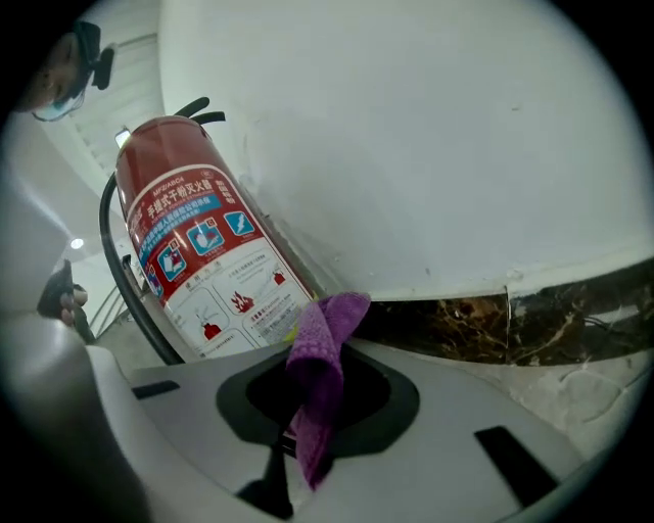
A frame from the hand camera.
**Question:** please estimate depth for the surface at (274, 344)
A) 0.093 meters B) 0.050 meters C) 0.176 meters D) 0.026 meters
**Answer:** A) 0.093 meters

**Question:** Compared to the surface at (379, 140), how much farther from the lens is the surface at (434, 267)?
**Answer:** 0.027 meters

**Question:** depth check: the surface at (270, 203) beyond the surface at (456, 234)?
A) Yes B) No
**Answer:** A) Yes

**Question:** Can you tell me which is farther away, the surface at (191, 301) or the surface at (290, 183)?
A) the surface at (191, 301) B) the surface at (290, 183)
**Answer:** B) the surface at (290, 183)

